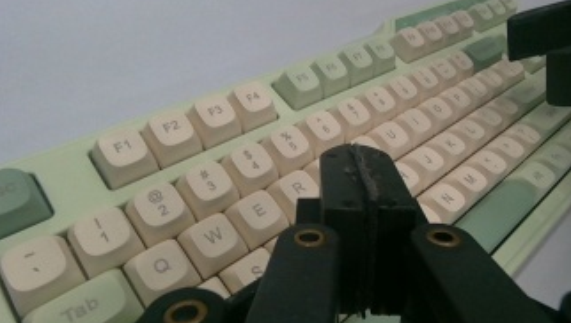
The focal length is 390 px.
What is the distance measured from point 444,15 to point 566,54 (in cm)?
13.7

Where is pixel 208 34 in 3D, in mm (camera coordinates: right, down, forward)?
(-50, -83, 260)

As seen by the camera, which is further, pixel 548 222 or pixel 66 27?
pixel 66 27

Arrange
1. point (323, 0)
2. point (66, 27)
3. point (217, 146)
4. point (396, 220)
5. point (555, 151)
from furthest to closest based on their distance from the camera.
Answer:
point (323, 0) > point (66, 27) > point (555, 151) > point (217, 146) > point (396, 220)

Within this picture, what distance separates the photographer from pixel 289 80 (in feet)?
0.59

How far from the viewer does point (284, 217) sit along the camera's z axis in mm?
142

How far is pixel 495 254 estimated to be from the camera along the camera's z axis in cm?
15.2

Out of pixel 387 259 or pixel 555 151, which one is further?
pixel 555 151

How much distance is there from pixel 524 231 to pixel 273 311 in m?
0.15

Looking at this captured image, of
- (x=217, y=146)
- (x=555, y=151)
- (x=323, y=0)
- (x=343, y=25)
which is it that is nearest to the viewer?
(x=217, y=146)

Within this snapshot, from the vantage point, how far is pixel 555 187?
0.18 meters

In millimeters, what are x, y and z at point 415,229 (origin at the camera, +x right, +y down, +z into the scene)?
(26, 14, 75)

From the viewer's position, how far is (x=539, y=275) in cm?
17.6

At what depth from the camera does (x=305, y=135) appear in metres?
0.17

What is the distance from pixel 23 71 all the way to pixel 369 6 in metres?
0.25

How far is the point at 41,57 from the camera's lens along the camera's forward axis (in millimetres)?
221

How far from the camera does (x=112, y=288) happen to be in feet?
0.37

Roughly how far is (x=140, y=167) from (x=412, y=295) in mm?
105

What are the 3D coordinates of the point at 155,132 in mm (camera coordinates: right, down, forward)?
(-48, -11, 146)

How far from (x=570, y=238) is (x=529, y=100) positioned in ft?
0.26

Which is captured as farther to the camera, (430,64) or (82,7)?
(82,7)

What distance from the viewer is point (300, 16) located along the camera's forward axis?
0.29 meters
